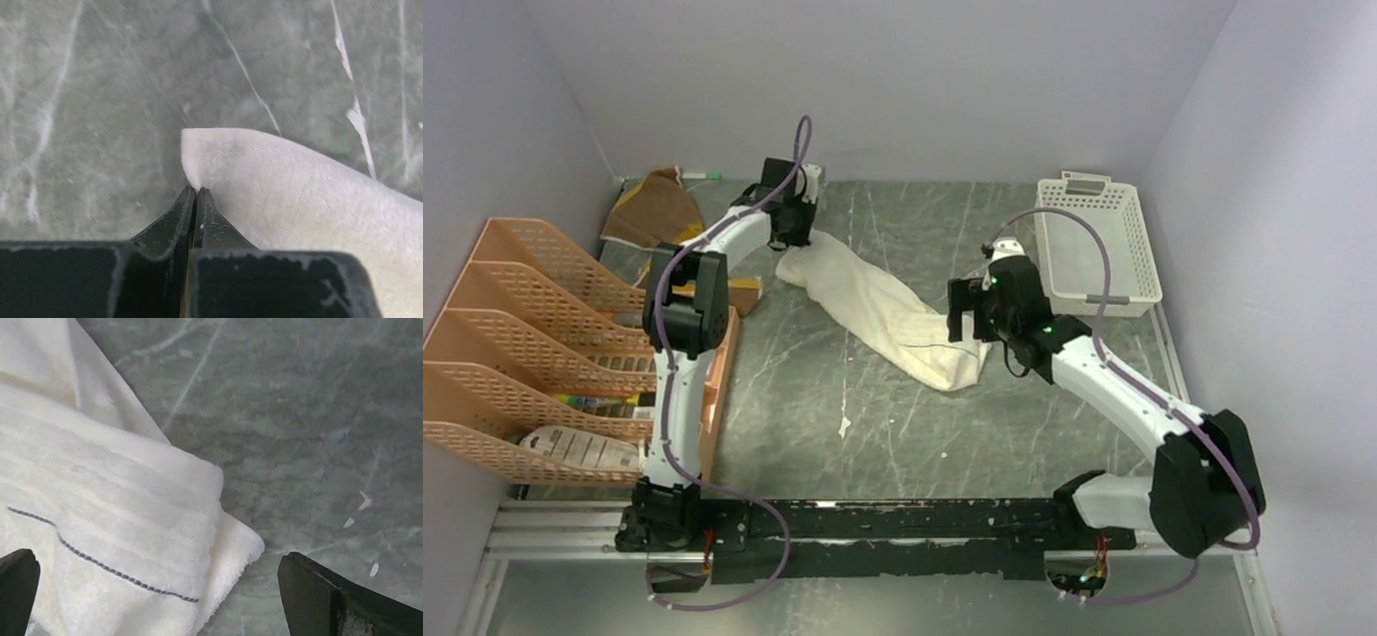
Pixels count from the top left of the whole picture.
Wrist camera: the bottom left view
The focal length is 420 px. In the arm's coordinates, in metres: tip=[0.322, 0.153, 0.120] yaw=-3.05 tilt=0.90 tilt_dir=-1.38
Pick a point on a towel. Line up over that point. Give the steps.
Towel: at (86, 507)
Spot straight below the gripper: (179, 549)
Error right in the image ≈ -0.049 m
Error up in the image ≈ 0.022 m
Image right, in the arm's axes = (cos(yaw), sin(yaw)) = (cos(-3.05), sin(-3.05)) = (-0.996, -0.091)
Image up, in the arm's axes = (-sin(yaw), cos(yaw)) = (0.091, -0.996)
Move = error right × image right + error up × image up = -0.049 × (-0.996, -0.091) + 0.022 × (0.091, -0.996) = (0.051, -0.017) m
New position = tip + move = (0.322, 0.153) + (0.051, -0.017) = (0.373, 0.136) m
Length of the move = √(0.051² + (-0.017)²) = 0.054 m
Lined up already (within 0.02 m)? 0.054 ≥ 0.02, so no
